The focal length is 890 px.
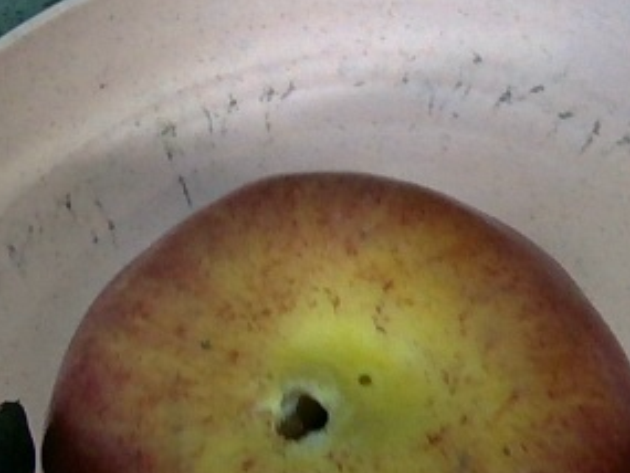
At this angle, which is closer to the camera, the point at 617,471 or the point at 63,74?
the point at 617,471

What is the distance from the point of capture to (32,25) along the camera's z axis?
0.159 meters

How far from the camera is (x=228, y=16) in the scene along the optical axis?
0.172 meters

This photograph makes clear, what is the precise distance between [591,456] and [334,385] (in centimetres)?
2.7

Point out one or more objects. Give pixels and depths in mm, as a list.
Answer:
- apple (345, 456): 85 mm

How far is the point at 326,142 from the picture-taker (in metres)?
0.178

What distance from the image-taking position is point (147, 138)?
17.3 cm

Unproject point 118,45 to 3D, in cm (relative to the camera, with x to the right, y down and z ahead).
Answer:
(-3.7, -3.6, 16.7)

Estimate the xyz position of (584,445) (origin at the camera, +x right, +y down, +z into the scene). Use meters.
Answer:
(0.027, 0.021, 0.088)

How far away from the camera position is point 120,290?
102 mm

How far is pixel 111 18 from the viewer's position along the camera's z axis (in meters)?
0.165

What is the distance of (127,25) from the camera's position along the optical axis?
166mm

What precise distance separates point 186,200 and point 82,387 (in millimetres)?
81

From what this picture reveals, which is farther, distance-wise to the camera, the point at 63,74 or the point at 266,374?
the point at 63,74

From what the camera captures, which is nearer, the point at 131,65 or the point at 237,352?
the point at 237,352

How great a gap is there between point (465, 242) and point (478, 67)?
91 mm

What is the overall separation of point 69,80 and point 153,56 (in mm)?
17

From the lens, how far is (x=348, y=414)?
87mm
